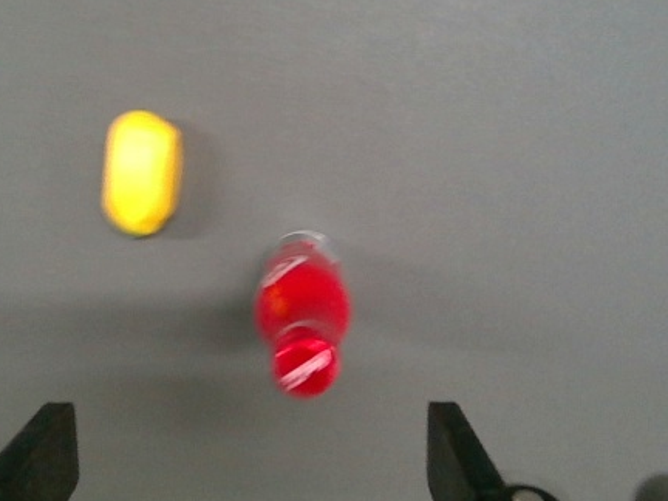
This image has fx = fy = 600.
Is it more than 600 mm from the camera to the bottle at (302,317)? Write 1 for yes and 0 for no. 0
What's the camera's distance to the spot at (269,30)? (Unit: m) About 0.391 m.
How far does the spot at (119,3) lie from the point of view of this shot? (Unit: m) Roughly 0.378 m.
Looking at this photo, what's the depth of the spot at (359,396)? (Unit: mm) 446 mm or so.
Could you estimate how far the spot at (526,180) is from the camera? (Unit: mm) Close to 428 mm.
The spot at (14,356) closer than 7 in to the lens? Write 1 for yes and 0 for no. 0
